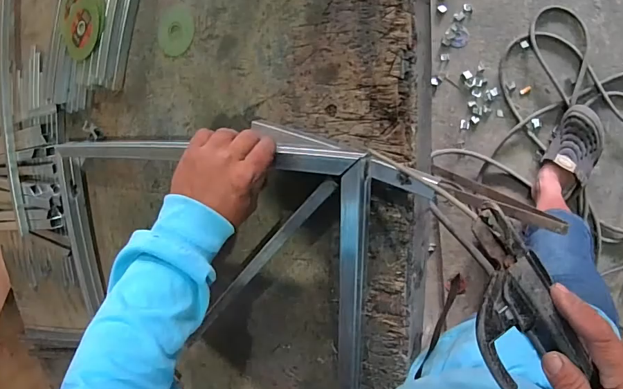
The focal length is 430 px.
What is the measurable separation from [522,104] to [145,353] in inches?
40.96

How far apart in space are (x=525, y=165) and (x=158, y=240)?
97.3 centimetres

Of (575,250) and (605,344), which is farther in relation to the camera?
(575,250)

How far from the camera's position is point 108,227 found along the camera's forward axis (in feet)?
2.328

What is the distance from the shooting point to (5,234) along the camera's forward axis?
0.895m

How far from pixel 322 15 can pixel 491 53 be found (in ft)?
2.438

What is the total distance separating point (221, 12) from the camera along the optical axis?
508mm

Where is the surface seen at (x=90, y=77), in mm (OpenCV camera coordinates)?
(-351, -197, 598)

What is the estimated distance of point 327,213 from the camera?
50.7 centimetres

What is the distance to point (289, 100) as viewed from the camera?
0.496 meters

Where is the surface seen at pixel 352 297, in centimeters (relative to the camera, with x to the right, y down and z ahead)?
(4.4, 11.1, 44.9)

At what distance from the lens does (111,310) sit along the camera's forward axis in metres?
0.333

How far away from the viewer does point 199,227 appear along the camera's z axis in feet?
1.289

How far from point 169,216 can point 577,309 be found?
0.354 metres

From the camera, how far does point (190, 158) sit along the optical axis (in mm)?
413

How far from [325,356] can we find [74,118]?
61.2 centimetres

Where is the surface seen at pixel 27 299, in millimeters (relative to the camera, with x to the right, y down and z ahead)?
(-808, 255, 978)

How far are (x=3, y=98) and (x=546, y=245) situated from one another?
1.054 meters

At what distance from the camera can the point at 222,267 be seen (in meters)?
0.603
